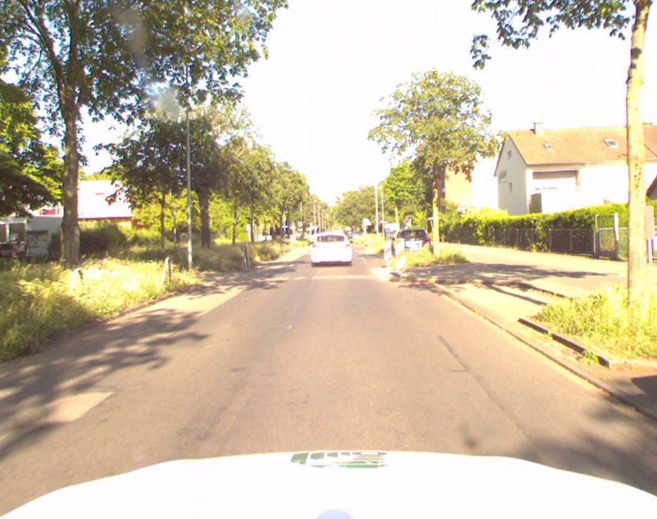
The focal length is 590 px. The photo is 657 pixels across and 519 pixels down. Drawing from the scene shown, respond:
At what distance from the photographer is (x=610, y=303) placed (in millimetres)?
8183

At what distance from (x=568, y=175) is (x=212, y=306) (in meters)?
39.3

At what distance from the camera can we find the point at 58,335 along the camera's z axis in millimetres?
9453

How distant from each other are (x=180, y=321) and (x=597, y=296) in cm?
691

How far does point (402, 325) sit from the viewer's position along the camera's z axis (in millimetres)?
9365

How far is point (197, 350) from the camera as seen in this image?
7832 mm

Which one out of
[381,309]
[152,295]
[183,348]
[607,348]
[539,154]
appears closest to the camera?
[607,348]

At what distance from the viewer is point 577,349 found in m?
7.24

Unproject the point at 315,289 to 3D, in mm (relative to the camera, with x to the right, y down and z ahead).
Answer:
(-352, 745, 15377)

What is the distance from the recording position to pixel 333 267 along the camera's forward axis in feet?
80.8

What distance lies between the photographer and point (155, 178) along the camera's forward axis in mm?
23537

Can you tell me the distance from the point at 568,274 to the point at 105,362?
1241cm

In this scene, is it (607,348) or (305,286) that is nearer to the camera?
(607,348)

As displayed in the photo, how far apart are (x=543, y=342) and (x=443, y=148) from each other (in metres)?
15.2

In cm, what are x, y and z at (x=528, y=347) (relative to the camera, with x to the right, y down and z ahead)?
(257, 111, 770)

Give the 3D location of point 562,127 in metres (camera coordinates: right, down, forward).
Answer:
(19.33, -10.81, 48.34)

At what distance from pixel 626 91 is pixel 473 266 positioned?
526 inches

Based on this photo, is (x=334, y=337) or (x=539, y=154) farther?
(x=539, y=154)

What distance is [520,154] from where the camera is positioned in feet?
151

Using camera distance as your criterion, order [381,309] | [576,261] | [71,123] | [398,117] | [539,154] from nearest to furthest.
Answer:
1. [381,309]
2. [71,123]
3. [576,261]
4. [398,117]
5. [539,154]

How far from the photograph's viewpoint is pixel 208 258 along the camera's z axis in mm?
24503

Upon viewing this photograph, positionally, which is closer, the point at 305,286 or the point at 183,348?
the point at 183,348

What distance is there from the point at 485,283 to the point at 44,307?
10791 millimetres
